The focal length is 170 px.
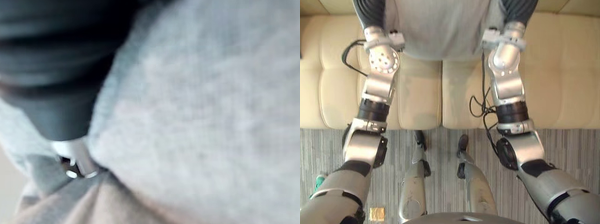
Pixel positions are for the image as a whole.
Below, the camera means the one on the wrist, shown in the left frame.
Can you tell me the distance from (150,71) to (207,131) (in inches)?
1.18

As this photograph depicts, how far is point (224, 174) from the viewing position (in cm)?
8.3

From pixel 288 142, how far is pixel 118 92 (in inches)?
2.33

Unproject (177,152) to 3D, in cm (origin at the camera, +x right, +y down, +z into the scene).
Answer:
(1.1, 1.6, 7.1)

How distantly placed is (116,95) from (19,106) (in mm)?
37

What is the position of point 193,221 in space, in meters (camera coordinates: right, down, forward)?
(0.020, 0.050, 0.080)

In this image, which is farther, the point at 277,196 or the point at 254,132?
the point at 277,196

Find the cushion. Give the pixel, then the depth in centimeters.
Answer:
(213, 104), 6.3 centimeters

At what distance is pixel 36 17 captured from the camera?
46 millimetres

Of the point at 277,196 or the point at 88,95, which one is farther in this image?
the point at 277,196

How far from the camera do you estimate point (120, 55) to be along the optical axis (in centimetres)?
6.1

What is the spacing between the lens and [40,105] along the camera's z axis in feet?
0.193

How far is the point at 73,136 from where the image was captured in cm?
7.6

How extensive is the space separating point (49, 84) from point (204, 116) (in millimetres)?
55

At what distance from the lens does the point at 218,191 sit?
3.90 inches

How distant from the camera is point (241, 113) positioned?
0.058 m

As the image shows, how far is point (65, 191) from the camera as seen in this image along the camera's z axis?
0.088m

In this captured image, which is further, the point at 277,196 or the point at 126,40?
the point at 277,196
